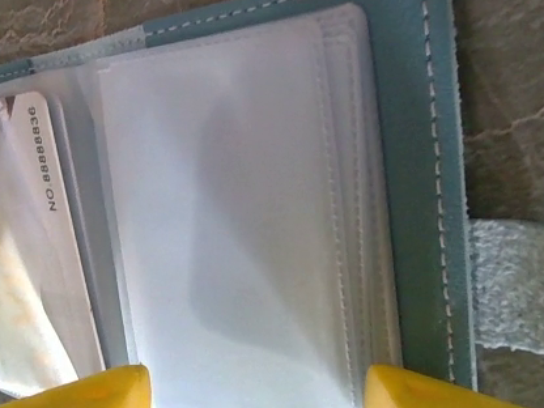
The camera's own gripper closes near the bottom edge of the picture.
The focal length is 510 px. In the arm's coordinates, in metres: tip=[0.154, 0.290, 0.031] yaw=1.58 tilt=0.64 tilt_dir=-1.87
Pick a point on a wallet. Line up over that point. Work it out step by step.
Wallet: at (213, 195)
Going straight down, the gripper lands at: (281, 371)
Offset right in the image ≈ -0.014 m
Offset up in the image ≈ 0.033 m
Image right, in the arm's axes = (cos(yaw), sin(yaw)) = (cos(1.58), sin(1.58)) = (-0.009, 1.000)
Image up, in the arm's axes = (-sin(yaw), cos(yaw)) = (-1.000, -0.009)
Move = offset right * image right + offset up * image up = -0.014 * (-0.009, 1.000) + 0.033 * (-1.000, -0.009) = (-0.033, -0.014) m
New position = tip + move = (0.154, 0.290) + (-0.033, -0.014) = (0.121, 0.276) m
Length of the move = sqrt((-0.033)^2 + (-0.014)^2) = 0.036 m
Lined up before moving (within 0.02 m)? 0.036 >= 0.02, so no
